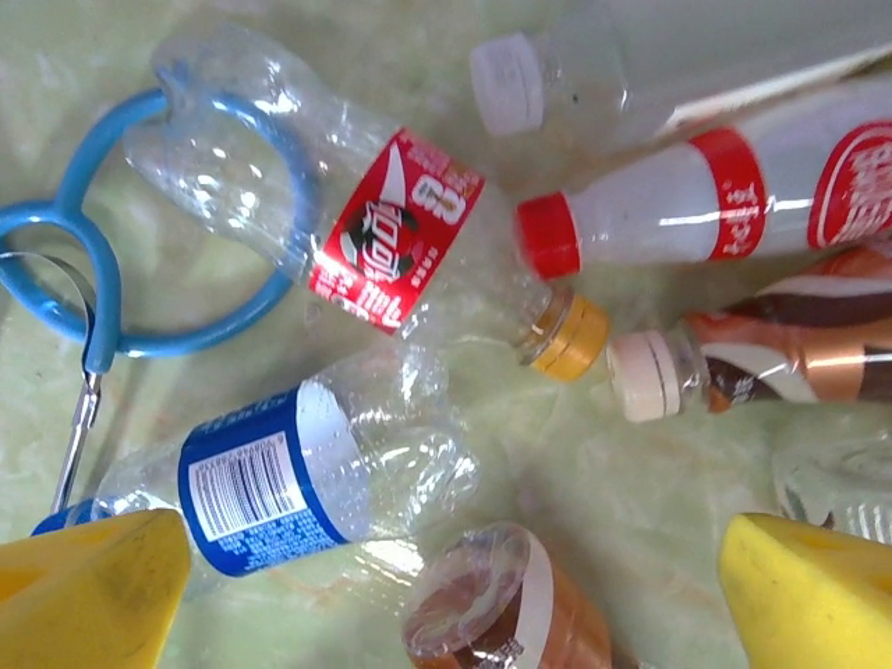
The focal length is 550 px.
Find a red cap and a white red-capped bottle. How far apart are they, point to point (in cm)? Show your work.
Red cap: pixel (549, 243), depth ≈ 19.0 cm
White red-capped bottle: pixel (790, 180), depth ≈ 16.9 cm
Offset across the image ≈ 7.4 cm
Depth offset = 19.0 − 16.9 = 2.1 cm
Straight-line distance = √(offset across the image² + depth offset²) = √(7.4² + 2.1²) = 7.7 cm
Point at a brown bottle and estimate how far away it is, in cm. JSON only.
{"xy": [494, 605], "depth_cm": 16.6}
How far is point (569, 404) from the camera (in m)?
0.219
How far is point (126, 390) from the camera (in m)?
0.219
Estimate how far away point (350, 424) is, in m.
0.168
